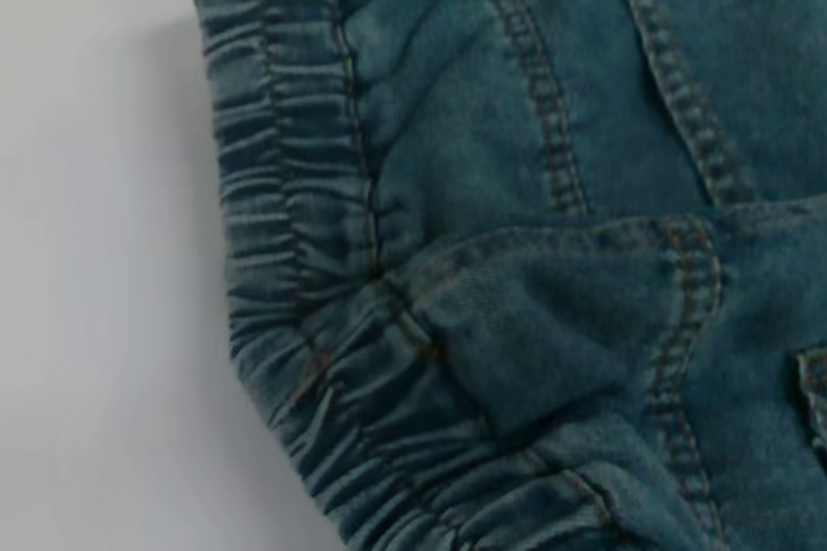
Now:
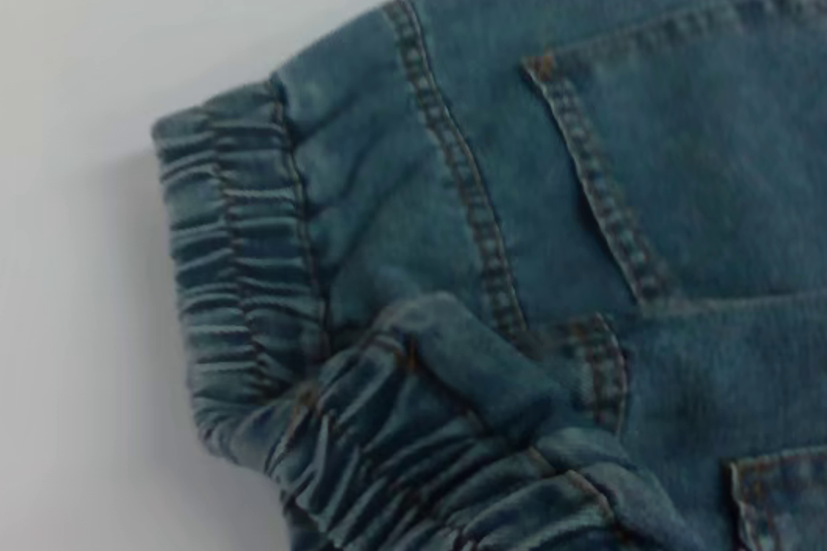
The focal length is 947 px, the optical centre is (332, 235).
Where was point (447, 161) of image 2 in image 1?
[506, 32]
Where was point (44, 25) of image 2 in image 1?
out of view
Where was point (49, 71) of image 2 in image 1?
out of view
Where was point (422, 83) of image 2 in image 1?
out of view
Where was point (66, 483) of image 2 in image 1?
[113, 350]
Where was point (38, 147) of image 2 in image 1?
[77, 14]
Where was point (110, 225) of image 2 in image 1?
[152, 96]
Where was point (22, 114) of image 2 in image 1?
out of view
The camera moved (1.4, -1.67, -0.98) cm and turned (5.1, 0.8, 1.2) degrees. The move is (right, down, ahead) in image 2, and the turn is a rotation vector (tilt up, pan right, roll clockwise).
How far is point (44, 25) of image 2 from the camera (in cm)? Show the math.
Same point in image 1: out of view, so can't triangulate
Depth ≈ 45.1 cm
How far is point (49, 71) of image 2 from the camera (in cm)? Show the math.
Same point in image 1: out of view, so can't triangulate
Depth ≈ 43.9 cm
